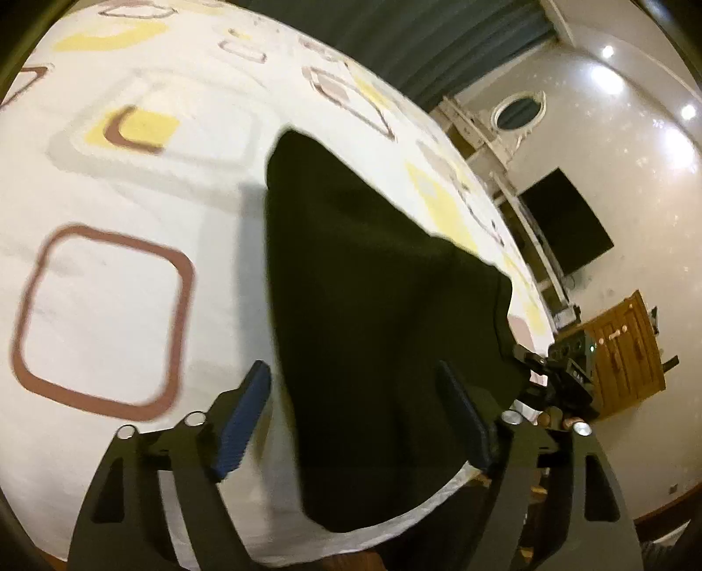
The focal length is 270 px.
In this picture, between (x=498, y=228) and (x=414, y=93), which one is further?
(x=414, y=93)

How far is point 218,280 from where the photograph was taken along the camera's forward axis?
0.476ft

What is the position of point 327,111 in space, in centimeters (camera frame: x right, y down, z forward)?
(-4.5, -32.1, 39.7)

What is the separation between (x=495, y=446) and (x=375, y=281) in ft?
0.413

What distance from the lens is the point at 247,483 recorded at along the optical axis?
101mm

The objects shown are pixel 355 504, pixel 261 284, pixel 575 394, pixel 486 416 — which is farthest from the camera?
pixel 575 394

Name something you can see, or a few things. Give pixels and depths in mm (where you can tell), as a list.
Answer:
- wall TV [566,229]: 1587 mm
- black pants [377,299]: 169 mm
- patterned bedspread [109,281]
- wooden cabinet [627,351]

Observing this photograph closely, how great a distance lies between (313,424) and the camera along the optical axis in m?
0.128

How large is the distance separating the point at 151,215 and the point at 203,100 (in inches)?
7.65

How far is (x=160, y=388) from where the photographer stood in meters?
0.098

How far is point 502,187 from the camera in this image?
6.525 feet

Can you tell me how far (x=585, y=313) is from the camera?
5.205 feet

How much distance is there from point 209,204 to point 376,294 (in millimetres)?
131

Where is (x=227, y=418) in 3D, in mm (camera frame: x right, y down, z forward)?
(-39, 38, 72)

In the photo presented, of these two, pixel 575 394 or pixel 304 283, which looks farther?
pixel 575 394

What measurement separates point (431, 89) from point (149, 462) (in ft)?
12.156

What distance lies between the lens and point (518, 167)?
2.081 m

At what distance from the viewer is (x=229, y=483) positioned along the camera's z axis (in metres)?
0.096
